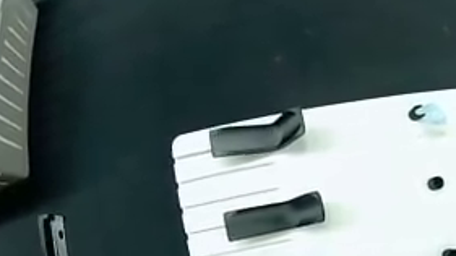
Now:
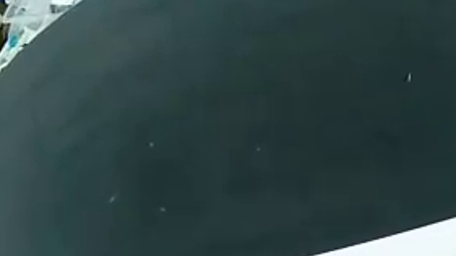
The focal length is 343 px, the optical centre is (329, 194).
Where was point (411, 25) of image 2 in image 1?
[445, 4]
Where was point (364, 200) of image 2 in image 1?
[430, 75]
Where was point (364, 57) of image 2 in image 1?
[425, 15]
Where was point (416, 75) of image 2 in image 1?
[448, 28]
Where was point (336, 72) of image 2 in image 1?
[413, 18]
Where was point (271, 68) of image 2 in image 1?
[380, 9]
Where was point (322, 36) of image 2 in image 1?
[404, 0]
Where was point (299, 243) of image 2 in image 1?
[402, 90]
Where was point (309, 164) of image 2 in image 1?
[404, 56]
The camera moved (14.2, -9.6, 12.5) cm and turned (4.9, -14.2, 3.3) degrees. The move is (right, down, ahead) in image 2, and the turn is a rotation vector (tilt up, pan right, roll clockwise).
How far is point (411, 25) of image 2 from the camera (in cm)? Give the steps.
Match in image 1: (445, 4)
Lens distortion: too large to triangulate
Estimated depth ≈ 16.1 cm
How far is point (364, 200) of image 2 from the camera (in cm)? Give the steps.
Match in image 1: (430, 75)
Lens distortion: too large to triangulate
Estimated depth ≈ 14.7 cm
